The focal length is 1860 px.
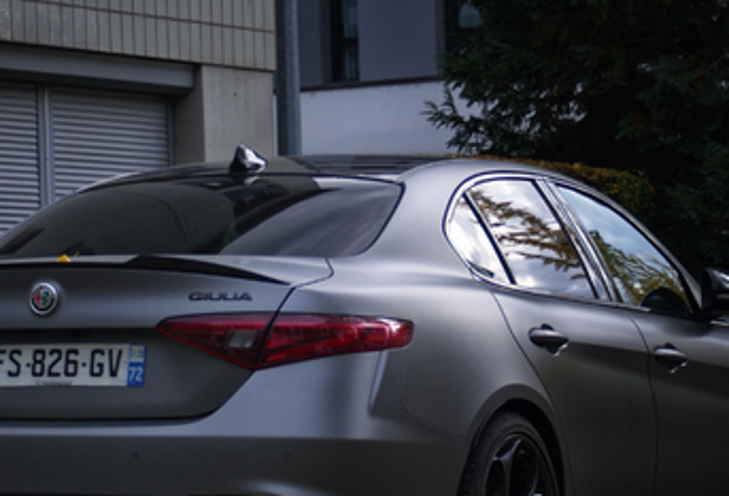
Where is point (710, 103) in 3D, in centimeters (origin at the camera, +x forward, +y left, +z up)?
(1919, -358, 149)

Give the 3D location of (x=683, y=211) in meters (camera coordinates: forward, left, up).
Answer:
(19.18, -3.30, 0.37)

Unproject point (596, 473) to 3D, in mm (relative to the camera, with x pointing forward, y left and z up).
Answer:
(6178, -773, -751)

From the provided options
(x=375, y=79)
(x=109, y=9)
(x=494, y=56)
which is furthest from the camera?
(x=375, y=79)

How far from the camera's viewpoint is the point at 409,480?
524 cm

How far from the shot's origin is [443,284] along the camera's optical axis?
18.4 ft

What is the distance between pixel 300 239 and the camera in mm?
5536

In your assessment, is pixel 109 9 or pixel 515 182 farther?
pixel 109 9

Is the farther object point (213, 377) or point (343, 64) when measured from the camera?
point (343, 64)

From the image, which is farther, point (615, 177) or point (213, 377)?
point (615, 177)

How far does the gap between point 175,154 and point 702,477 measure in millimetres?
11530

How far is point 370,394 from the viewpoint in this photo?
514 centimetres

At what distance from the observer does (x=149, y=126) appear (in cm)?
1769

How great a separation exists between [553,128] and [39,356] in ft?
52.3

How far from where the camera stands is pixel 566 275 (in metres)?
6.47

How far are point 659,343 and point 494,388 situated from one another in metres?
1.36

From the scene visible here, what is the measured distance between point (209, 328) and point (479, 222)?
1.36 m

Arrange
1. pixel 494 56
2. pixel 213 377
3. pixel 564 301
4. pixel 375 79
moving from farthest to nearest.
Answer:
pixel 375 79, pixel 494 56, pixel 564 301, pixel 213 377

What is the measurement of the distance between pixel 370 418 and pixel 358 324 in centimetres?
26

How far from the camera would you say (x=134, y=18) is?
669 inches

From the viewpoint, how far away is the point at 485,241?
6105 mm

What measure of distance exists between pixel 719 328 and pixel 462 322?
84.2 inches

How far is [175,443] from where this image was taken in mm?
5051
